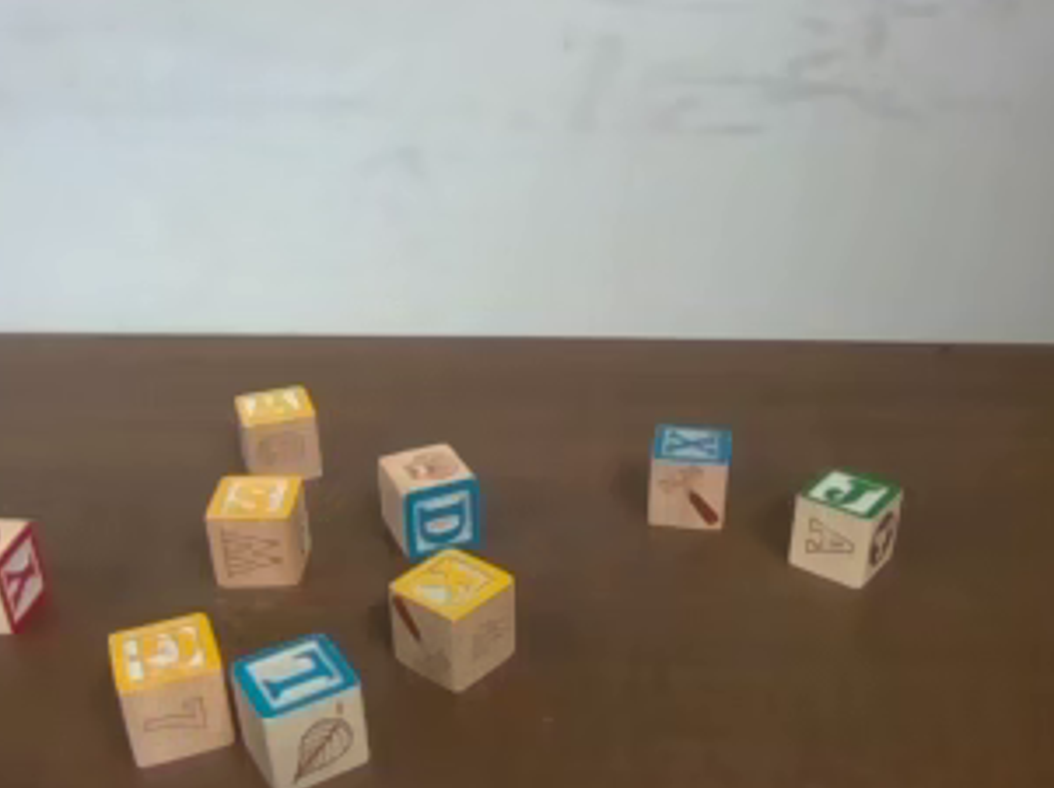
Measured across, the cube located at (449, 600) comes to 0.039 m.
